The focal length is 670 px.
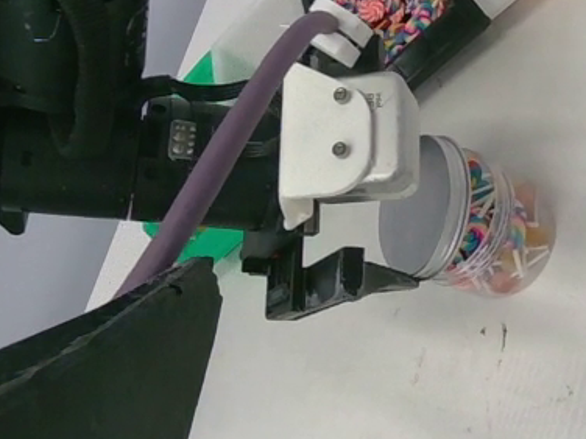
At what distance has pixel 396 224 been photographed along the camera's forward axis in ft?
1.28

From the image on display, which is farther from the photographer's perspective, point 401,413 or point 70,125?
point 401,413

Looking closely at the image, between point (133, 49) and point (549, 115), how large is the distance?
0.922 ft

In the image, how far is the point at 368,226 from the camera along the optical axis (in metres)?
0.53

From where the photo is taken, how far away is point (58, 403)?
9.2 cm

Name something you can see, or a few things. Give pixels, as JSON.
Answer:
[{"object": "clear jar", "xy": [499, 232]}]

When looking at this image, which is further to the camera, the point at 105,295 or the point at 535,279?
the point at 105,295

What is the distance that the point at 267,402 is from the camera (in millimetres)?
560

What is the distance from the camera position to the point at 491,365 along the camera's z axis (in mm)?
401

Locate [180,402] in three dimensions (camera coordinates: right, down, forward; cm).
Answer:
(-2.0, 3.4, 13.3)

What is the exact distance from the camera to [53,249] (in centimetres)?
92.0

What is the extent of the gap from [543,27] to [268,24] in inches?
10.97

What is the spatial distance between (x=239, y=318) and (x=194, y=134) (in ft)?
1.19

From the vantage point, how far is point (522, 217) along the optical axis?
0.38 meters

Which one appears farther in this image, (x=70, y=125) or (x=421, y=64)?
(x=421, y=64)

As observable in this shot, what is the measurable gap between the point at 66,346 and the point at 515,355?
339 millimetres

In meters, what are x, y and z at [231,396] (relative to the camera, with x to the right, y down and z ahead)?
(-0.049, 0.150, 0.600)

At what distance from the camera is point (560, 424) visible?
354 millimetres
